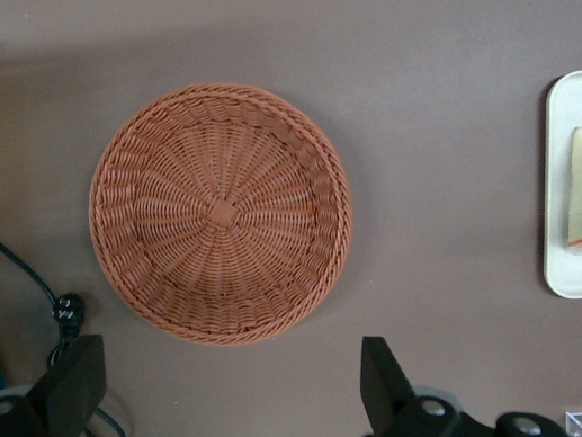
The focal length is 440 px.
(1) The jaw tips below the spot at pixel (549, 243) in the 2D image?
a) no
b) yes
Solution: b)
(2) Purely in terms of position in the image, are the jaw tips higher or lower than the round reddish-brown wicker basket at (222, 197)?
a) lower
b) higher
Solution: a)
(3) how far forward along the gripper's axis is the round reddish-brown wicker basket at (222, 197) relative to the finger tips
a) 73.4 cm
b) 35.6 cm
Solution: b)
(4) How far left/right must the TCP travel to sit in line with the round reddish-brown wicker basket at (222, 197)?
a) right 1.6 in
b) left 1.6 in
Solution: b)
